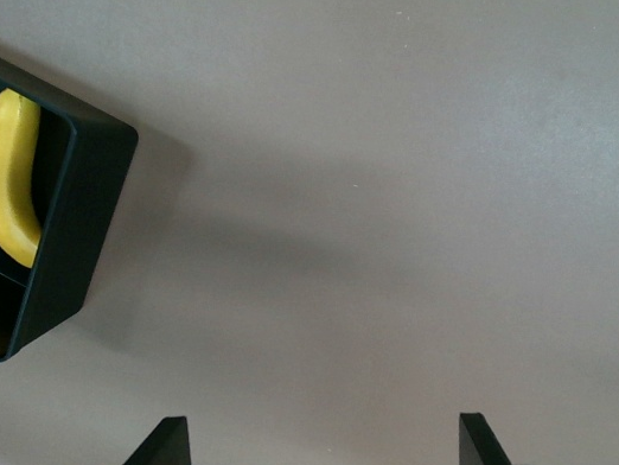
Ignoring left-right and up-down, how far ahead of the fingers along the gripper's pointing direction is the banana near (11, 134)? ~27.5 centimetres.
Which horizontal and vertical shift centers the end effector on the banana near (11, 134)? Left: 30.3 centimetres; up: 14.1 centimetres.
